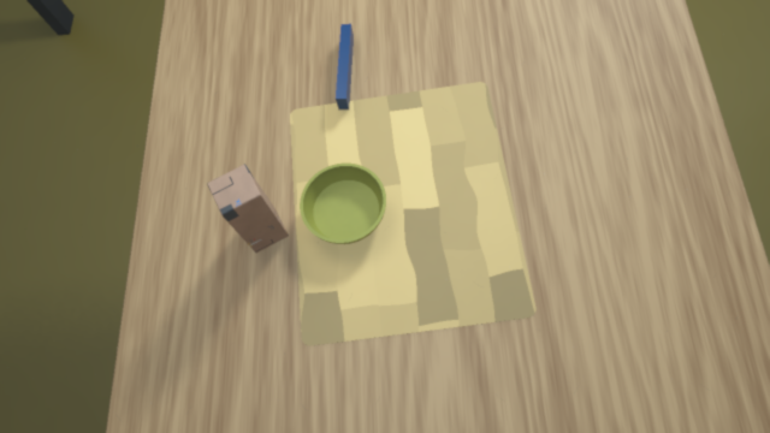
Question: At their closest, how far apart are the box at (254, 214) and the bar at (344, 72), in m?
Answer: approximately 0.145 meters

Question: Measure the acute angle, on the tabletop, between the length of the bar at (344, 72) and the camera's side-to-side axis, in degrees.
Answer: approximately 88 degrees

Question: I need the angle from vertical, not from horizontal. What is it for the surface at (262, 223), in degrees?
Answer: approximately 0 degrees

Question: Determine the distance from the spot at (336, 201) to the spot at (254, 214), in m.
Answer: approximately 0.109 meters

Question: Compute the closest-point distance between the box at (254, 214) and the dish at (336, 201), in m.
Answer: approximately 0.022 meters

